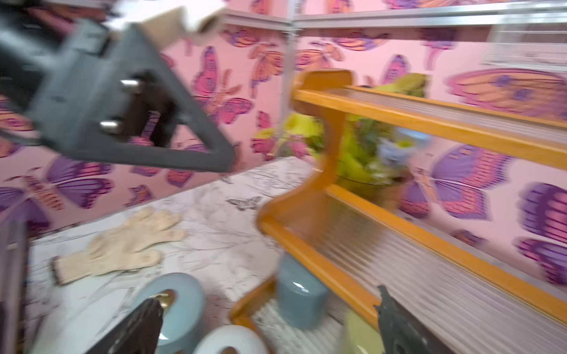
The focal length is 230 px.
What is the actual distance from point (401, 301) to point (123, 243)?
45.1 cm

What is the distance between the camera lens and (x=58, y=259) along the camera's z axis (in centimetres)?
36.3

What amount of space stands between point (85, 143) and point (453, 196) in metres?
0.658

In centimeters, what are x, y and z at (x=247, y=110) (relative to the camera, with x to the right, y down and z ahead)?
(-12.0, -20.0, 74.0)

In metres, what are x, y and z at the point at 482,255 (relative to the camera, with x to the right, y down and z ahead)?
(0.412, 0.153, 0.503)

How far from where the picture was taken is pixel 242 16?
59.3 centimetres

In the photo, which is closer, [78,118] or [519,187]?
[78,118]

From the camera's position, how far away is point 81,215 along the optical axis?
51.2 centimetres

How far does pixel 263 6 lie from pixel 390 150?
572 millimetres

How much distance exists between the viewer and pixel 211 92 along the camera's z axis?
2.072 feet

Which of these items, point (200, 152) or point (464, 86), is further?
point (464, 86)

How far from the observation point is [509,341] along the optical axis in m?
0.191

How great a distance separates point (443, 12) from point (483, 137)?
0.455m

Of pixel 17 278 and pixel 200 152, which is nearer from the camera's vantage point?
pixel 200 152

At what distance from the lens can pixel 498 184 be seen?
0.493 metres

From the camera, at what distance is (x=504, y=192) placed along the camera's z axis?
0.489 metres

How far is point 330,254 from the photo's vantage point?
0.815ft

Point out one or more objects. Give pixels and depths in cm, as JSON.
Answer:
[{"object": "cream glove", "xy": [120, 244], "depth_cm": 40.5}]
